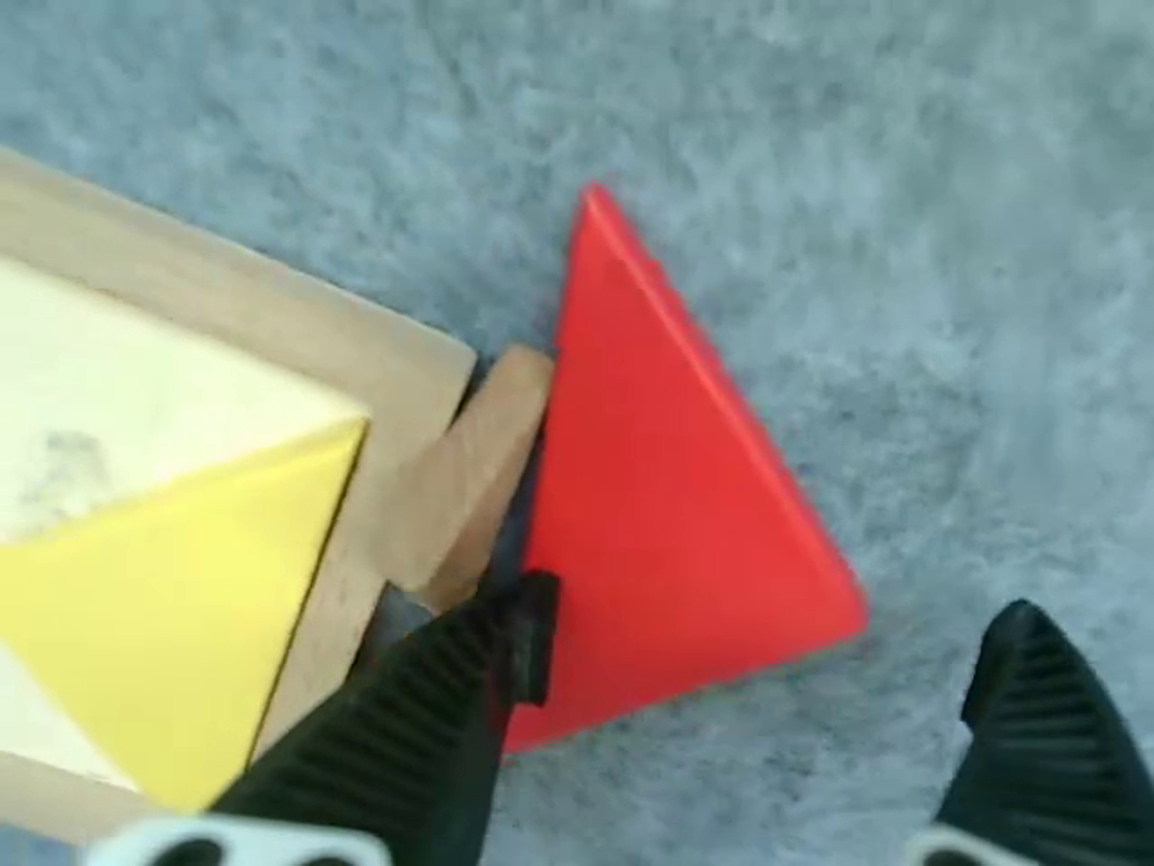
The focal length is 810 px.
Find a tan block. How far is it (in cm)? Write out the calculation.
Location: (478, 471)
Edges: (415, 592), (512, 346)
Span in the image = √((512 - 415)² + (592 - 346)²) = 264 px
Physical span ≈ 3.4 cm
Distance from the camera = focal length × physical span / span in the image = 810 × 3.4 / 264 = 10.4 cm
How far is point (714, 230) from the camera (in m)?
0.09
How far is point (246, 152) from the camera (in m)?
0.09
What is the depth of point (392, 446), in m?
0.10
